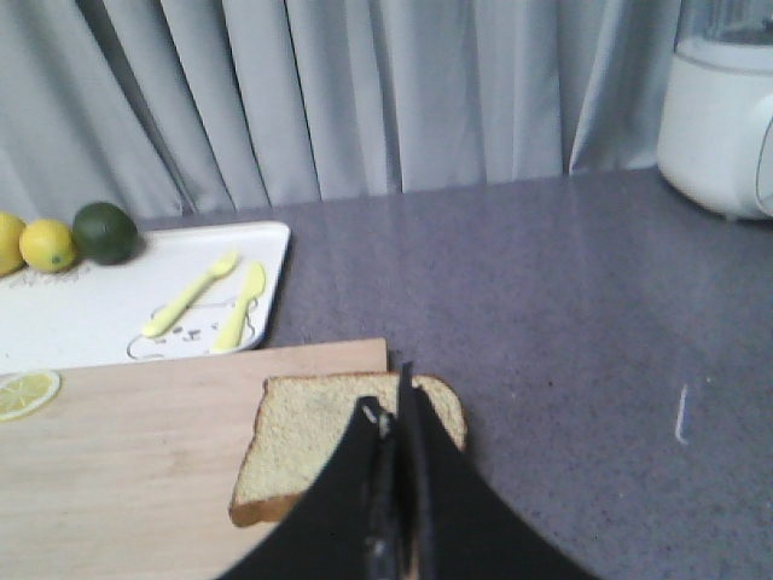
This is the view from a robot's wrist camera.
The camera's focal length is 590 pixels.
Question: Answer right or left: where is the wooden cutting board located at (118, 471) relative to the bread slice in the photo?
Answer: left

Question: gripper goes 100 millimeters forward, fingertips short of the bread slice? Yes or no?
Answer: yes

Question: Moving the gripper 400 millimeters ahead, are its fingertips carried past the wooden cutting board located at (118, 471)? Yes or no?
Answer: yes

